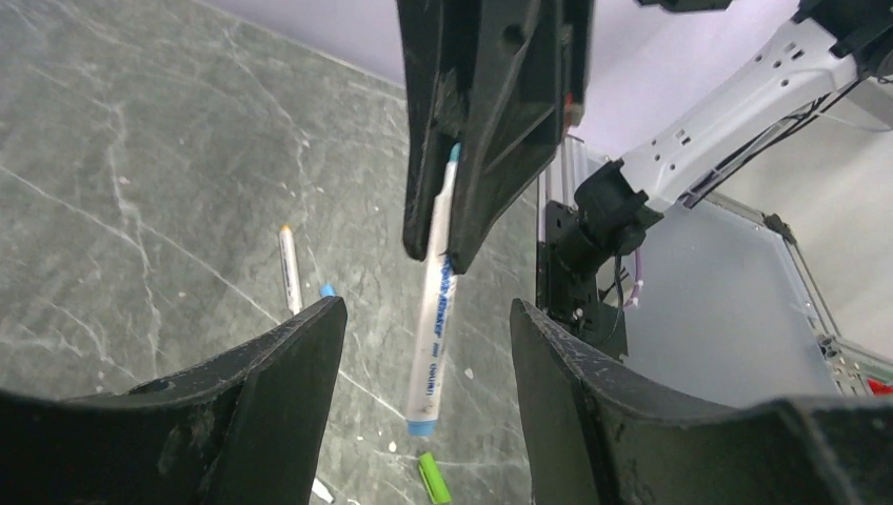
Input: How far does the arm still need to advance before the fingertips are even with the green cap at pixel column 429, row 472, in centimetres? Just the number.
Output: 1.6
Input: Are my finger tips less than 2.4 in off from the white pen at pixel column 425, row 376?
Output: Yes.
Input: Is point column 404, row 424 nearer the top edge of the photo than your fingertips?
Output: No.
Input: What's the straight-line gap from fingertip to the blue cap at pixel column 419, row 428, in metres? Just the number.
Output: 0.054
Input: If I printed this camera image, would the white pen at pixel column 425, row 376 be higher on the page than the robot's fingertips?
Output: No.
